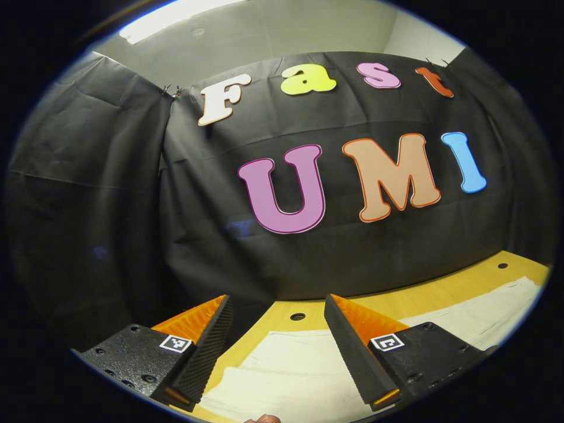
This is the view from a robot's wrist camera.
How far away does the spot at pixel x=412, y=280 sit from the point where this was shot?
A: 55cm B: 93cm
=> A
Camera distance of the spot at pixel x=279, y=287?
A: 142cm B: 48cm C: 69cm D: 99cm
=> C
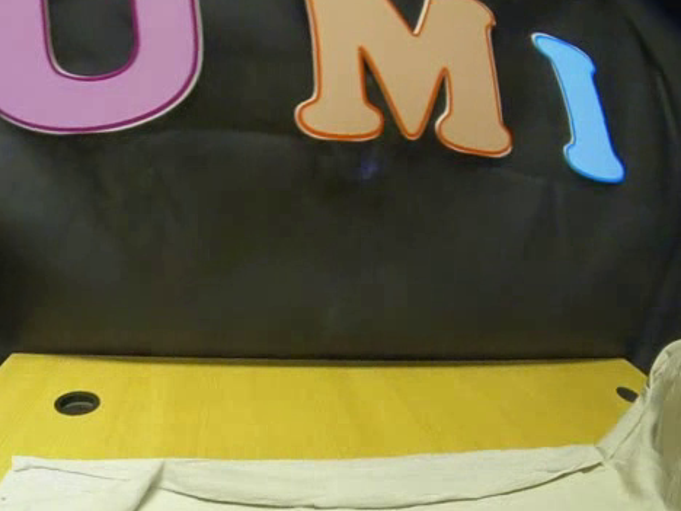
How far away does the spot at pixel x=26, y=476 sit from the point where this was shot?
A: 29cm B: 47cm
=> A
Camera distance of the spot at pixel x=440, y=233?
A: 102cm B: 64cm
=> B
